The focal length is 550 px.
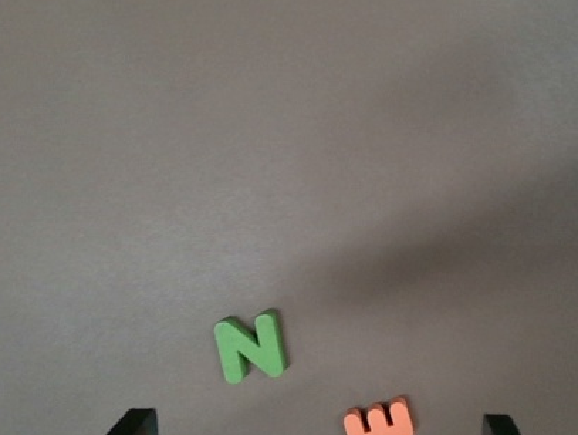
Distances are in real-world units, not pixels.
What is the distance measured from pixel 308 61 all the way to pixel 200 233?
0.320ft

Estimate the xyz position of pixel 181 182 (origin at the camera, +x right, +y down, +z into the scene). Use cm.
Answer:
(-5.2, -1.7, 27.6)

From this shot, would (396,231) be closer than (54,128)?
Yes

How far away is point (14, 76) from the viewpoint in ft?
0.936

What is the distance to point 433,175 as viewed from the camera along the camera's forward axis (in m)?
0.256

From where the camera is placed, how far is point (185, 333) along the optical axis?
0.282 metres

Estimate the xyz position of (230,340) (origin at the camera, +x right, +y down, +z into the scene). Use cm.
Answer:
(-2.8, 6.0, 27.1)

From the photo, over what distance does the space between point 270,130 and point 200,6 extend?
66 millimetres

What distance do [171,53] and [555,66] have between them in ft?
0.594

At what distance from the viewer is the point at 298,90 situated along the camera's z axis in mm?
263

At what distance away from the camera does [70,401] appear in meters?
0.295

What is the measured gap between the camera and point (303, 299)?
27.0 centimetres

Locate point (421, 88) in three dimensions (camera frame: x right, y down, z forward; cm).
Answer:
(6.2, -6.0, 25.4)

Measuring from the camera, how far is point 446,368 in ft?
0.857

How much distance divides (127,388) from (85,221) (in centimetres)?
8.7

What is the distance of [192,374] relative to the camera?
283mm

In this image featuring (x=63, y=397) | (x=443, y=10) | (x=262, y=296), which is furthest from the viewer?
(x=63, y=397)

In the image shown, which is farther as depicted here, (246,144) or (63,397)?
(63,397)

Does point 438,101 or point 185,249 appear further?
point 185,249

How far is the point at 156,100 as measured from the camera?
275 millimetres

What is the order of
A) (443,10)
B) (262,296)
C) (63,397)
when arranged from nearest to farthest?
1. (443,10)
2. (262,296)
3. (63,397)

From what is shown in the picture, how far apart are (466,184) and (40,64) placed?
0.699 feet

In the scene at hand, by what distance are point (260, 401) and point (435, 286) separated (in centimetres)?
10.5
